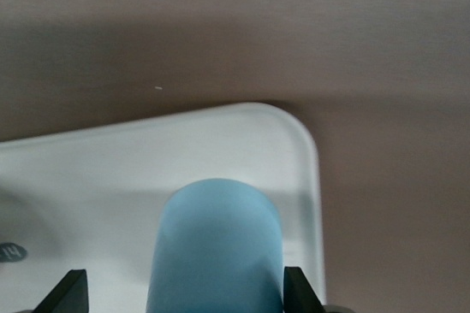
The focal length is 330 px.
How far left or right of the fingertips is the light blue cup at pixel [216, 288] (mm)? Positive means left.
-13
